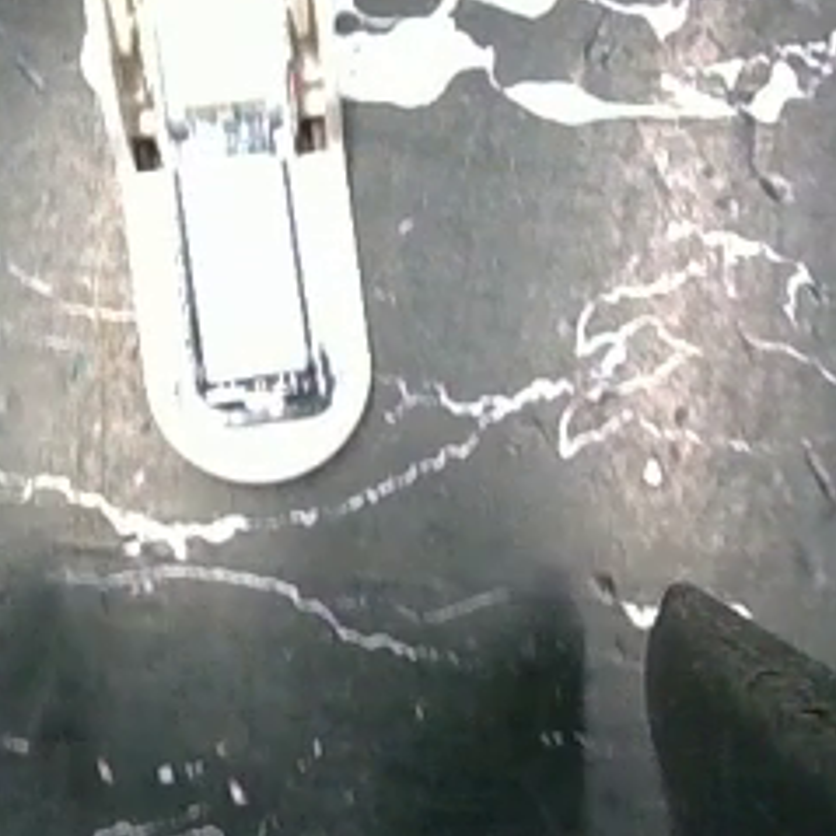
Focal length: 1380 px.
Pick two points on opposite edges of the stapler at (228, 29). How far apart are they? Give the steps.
Actual size ≈ 2.7 cm
Edge pixels: (92, 48), (331, 16)
Apparent size = sqrt((331 - 92)^2 + (48 - 16)^2) = 241 px
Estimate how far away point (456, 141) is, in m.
0.175
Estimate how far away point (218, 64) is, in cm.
15.5
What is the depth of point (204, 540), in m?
0.173
